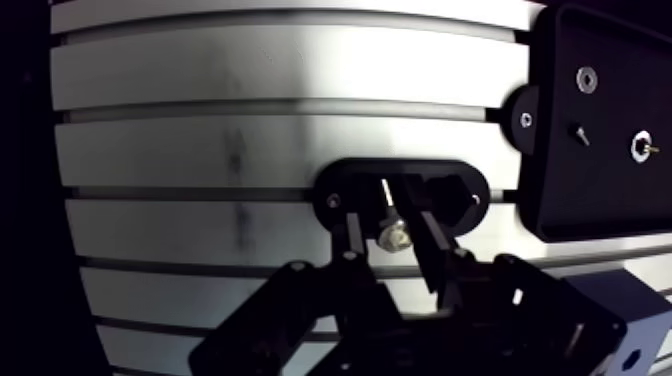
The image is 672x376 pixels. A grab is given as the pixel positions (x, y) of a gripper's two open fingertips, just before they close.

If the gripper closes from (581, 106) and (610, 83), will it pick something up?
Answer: No

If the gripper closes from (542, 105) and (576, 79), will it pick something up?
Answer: No

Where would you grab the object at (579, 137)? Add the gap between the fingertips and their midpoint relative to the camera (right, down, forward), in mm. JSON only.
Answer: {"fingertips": [[562, 149], [589, 122]], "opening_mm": 29, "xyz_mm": [164, -36, 206]}

